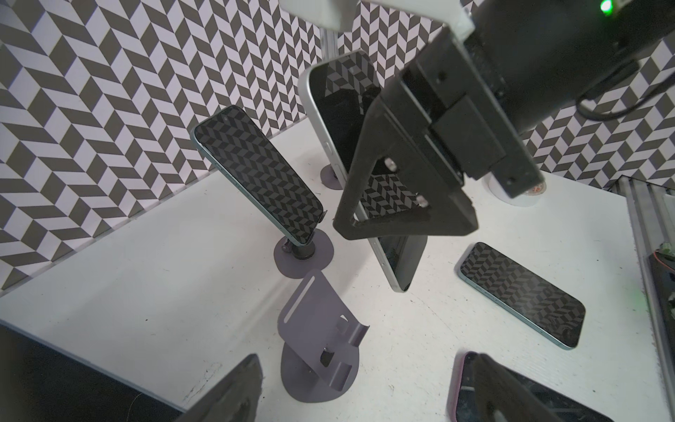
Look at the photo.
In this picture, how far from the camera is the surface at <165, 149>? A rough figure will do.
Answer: ~41 centimetres.
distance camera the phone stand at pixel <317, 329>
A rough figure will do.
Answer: ~19 centimetres.
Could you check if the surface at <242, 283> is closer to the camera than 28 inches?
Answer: Yep.
